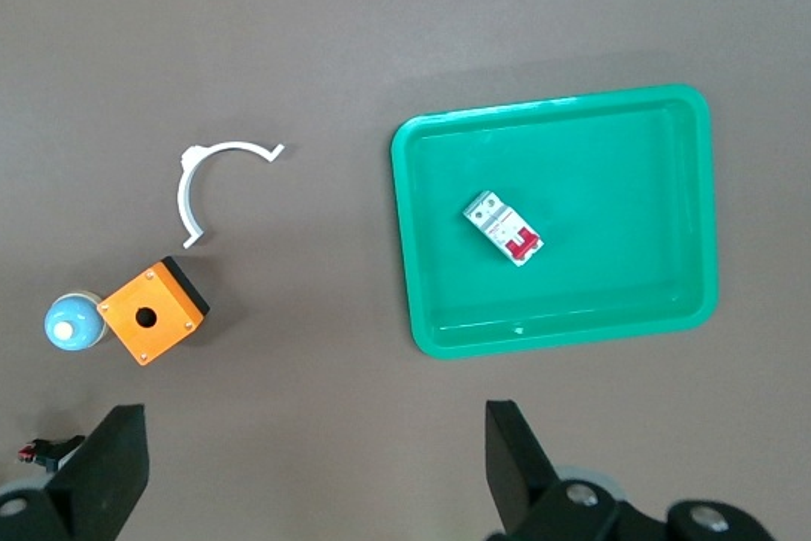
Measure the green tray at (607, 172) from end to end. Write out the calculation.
True span ≈ 33.4 cm
Endpoints: (401, 241), (713, 203)
Apparent span = √((713 − 401)² + (241 − 203)²) = 314 px
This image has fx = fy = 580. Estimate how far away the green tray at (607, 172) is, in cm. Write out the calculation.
Depth = focal length × true span ÷ apparent span = 580 × 33.4 ÷ 314 = 61.7 cm
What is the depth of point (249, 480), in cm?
67.6
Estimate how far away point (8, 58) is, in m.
0.610
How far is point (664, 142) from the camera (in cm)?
61.8
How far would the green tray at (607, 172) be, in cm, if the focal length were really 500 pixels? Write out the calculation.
Depth = focal length × true span ÷ apparent span = 500 × 33.4 ÷ 314 = 53.2 cm
